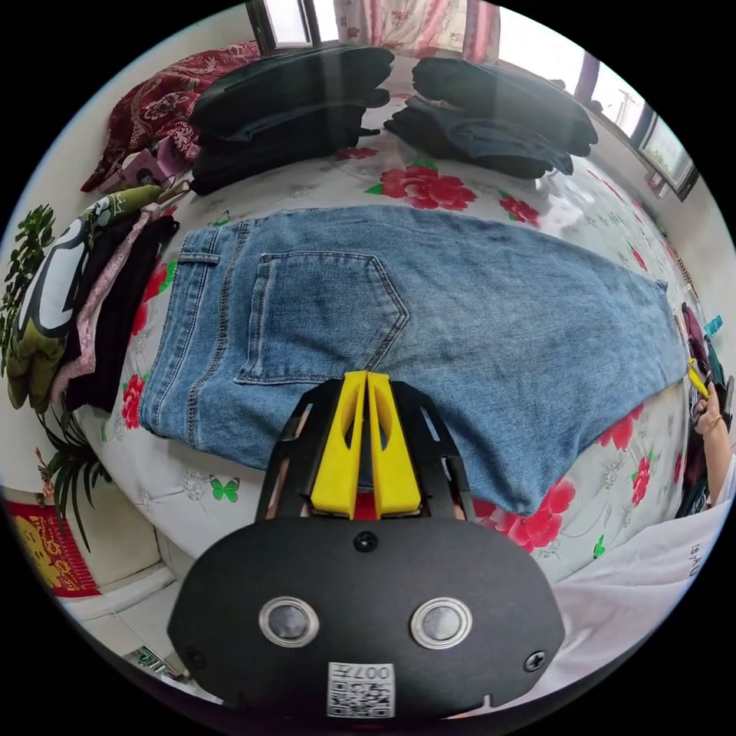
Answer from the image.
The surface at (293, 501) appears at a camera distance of 60 millimeters.
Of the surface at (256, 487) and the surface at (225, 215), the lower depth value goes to the surface at (256, 487).
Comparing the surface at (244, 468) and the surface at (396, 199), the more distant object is the surface at (396, 199).
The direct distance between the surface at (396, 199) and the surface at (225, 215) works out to 297 millimeters.
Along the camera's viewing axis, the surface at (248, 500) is 175 millimeters out.
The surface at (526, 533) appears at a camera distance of 156 millimeters.
